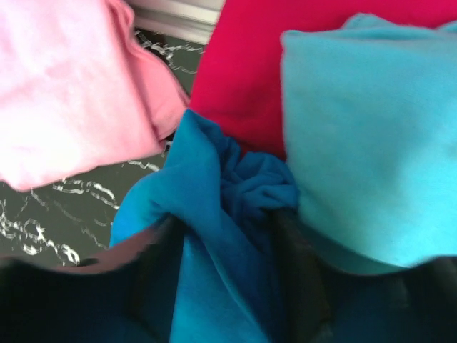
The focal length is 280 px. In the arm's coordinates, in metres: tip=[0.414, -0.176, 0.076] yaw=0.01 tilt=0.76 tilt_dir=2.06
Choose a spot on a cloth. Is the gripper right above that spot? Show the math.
Cloth: at (370, 87)
Going straight down, the gripper lands at: (228, 211)
Gap right in the picture ≈ 0.064 m
Gap up in the picture ≈ 0.060 m
Picture right, in the arm's axes = (cos(yaw), sin(yaw)) = (cos(0.01), sin(0.01)) = (1.000, 0.010)
Picture up, in the arm's axes = (-sin(yaw), cos(yaw)) = (-0.010, 1.000)
Move = gap right * picture right + gap up * picture up = 0.064 * (1.000, 0.010) + 0.060 * (-0.010, 1.000) = (0.063, 0.061) m
New position = tip + move = (0.414, -0.176) + (0.063, 0.061) = (0.477, -0.115) m
Distance to move = sqrt(0.063^2 + 0.061^2) = 0.088 m
Lined up (within 0.02 m)? 0.088 >= 0.02, so no
